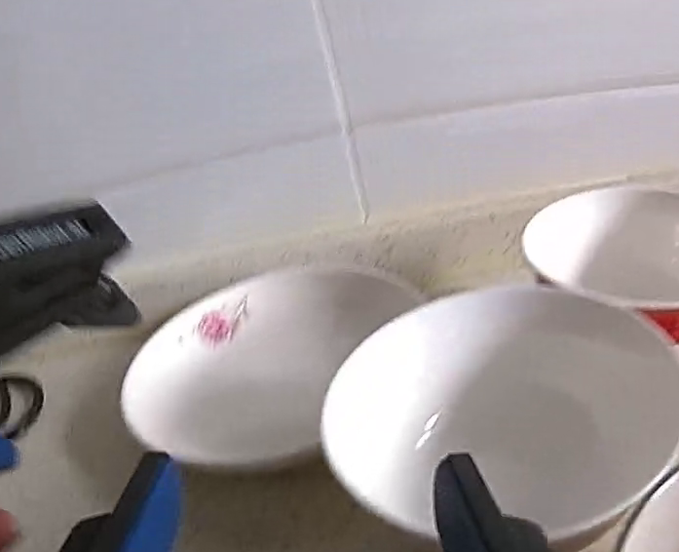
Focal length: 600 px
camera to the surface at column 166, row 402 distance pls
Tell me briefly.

It's roughly 25.6cm from the lens.

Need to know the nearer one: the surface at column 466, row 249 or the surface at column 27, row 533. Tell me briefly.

Looks like the surface at column 27, row 533.

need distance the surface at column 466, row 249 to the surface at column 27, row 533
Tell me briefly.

roughly 25.4cm

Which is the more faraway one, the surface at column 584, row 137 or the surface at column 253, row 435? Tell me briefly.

The surface at column 584, row 137 is more distant.

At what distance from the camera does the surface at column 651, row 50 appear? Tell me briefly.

Close to 32.4cm.

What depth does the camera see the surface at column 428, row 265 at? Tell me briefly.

Approximately 31.1cm.

